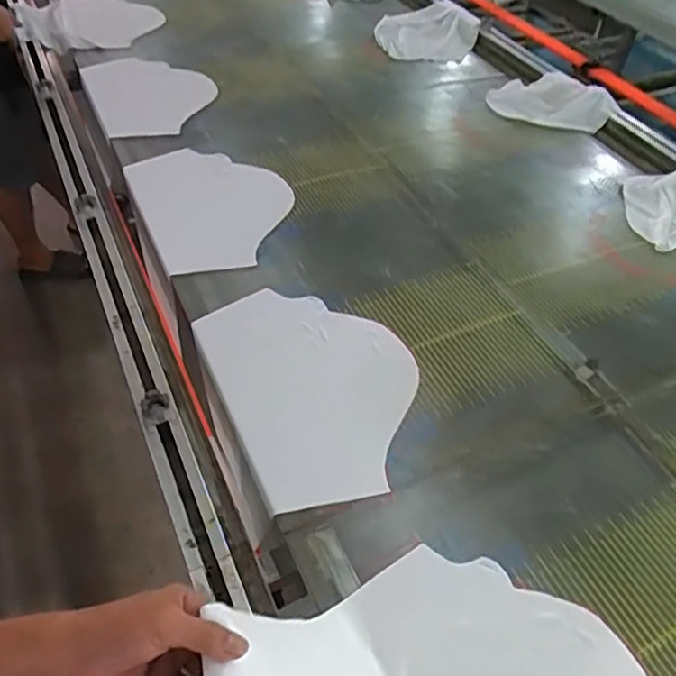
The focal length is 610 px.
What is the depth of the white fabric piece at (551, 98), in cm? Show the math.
Edge pixels: (488, 91), (613, 115)
Actual size ~ 34.9 cm
Size in pixels = sqrt((613 - 488)**2 + (115 - 91)**2) = 127 px
Distance = focal length * actual size / size in pixels = 610 * 34.9 / 127 = 167.6 cm
